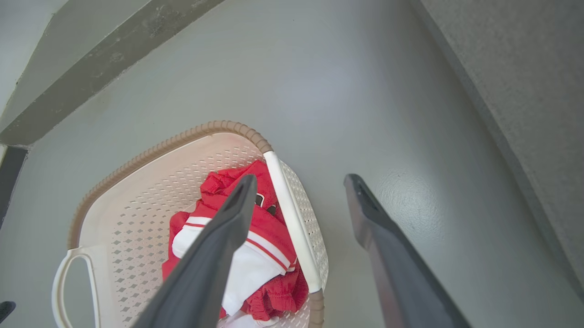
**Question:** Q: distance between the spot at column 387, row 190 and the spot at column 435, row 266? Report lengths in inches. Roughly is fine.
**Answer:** 4 in

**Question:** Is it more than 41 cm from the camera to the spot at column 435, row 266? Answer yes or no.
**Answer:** no

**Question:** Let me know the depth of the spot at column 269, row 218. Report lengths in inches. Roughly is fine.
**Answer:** 10 in

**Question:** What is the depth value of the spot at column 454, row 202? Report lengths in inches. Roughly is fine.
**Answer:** 9 in

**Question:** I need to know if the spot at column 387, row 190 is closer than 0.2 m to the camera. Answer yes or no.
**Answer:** no

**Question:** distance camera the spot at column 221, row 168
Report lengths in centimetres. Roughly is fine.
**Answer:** 26 cm

